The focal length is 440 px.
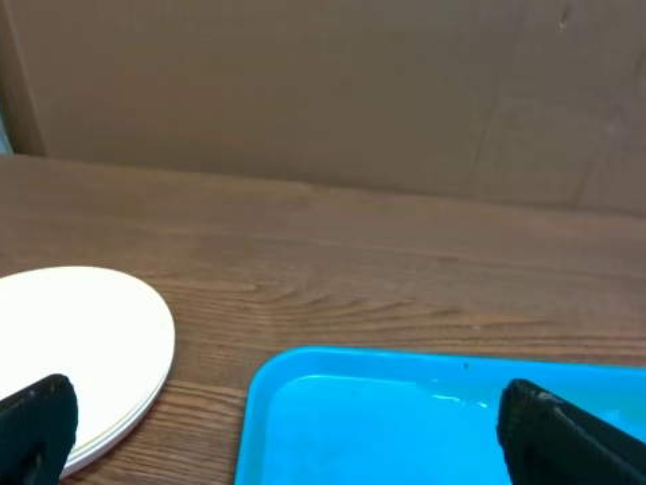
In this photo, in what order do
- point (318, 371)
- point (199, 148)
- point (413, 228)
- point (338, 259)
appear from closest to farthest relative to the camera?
point (318, 371), point (338, 259), point (413, 228), point (199, 148)

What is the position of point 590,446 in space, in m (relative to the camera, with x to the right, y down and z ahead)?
(0.042, 0.032, 0.072)

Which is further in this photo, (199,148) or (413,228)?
(199,148)

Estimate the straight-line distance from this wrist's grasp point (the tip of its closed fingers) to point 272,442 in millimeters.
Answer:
191

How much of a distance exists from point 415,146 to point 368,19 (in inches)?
6.50

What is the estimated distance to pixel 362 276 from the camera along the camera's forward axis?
43.1cm

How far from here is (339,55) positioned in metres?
0.528

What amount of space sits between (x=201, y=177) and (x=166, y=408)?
0.388 m

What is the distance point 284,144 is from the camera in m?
0.595

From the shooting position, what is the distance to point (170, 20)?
52.7cm

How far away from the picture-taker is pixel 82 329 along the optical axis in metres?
0.320

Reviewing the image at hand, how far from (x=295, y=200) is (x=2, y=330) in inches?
13.90

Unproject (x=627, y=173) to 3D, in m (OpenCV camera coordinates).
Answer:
(0.386, -0.088, 0.584)

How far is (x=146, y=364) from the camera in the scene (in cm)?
28.9

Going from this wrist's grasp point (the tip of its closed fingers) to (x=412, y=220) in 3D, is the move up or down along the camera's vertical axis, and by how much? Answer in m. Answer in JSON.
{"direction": "up", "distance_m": 0.061}

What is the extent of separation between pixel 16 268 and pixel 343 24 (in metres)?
0.435

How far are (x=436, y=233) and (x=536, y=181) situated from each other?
17.9cm

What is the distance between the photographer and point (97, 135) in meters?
0.626

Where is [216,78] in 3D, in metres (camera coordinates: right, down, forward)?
(-0.139, -0.212, 0.557)

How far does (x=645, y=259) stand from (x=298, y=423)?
456mm

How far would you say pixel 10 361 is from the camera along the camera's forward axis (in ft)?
0.940

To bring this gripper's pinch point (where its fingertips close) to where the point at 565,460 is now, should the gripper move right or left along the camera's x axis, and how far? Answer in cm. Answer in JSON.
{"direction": "right", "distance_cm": 5.0}

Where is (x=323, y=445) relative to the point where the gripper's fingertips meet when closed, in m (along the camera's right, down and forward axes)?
(0.009, 0.089, 0.171)

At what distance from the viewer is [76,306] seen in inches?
13.06

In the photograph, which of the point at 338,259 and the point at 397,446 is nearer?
the point at 397,446

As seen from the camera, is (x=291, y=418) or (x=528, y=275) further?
(x=528, y=275)

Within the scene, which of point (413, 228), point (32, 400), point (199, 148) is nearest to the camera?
point (32, 400)
